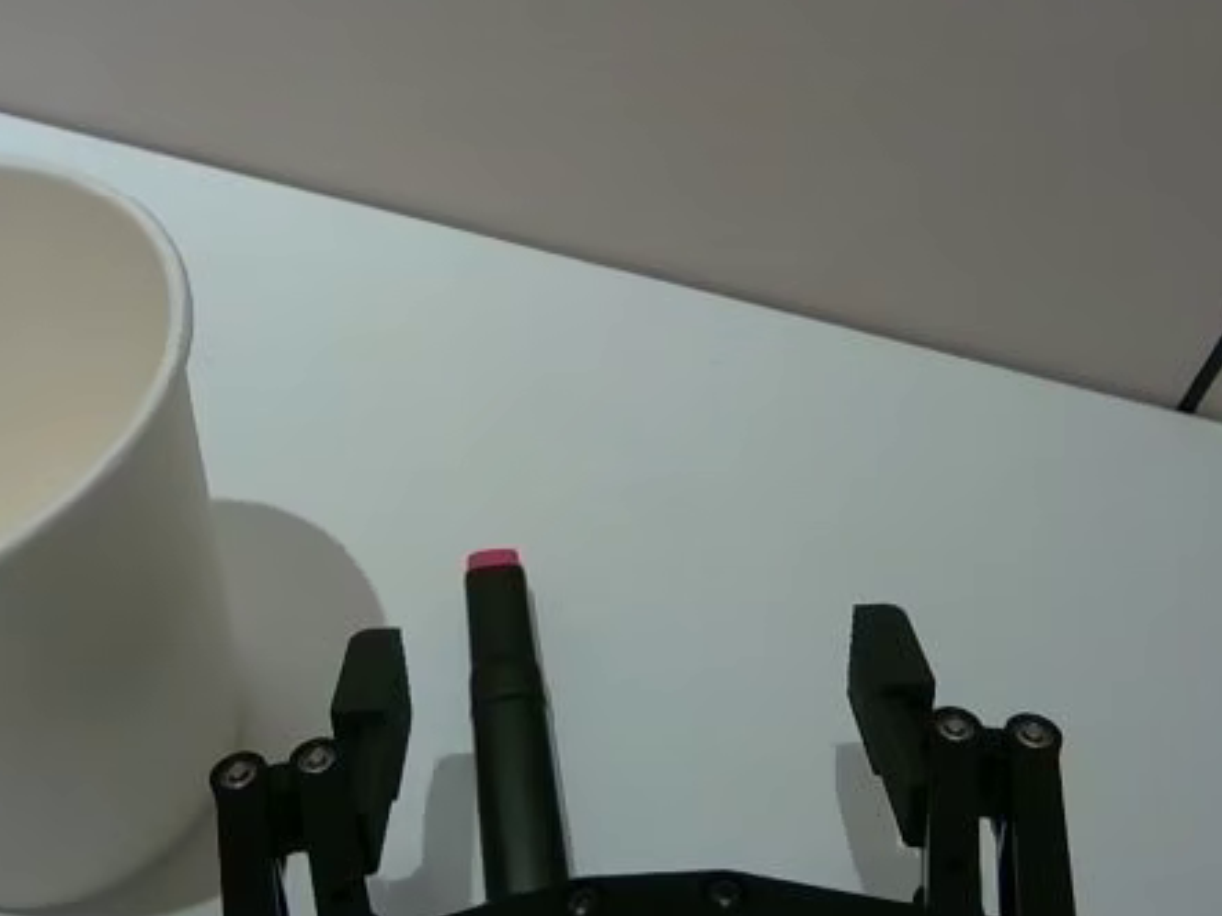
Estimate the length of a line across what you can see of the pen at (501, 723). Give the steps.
True span ≈ 1.6 cm
Opposite edges: (472, 727), (549, 719)
Span in the image = √((549 − 472)² + (727 − 719)²) = 77 px
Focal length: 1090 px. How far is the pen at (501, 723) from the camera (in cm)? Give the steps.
Distance from the camera = focal length × true span / span in the image = 1090 × 1.6 / 77 = 22.6 cm
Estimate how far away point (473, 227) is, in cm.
35.3
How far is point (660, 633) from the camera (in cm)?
25.8
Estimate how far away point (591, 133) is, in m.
0.310
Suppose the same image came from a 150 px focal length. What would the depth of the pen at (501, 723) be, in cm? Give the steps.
Distance from the camera = focal length × true span / span in the image = 150 × 1.6 / 77 = 3.1 cm
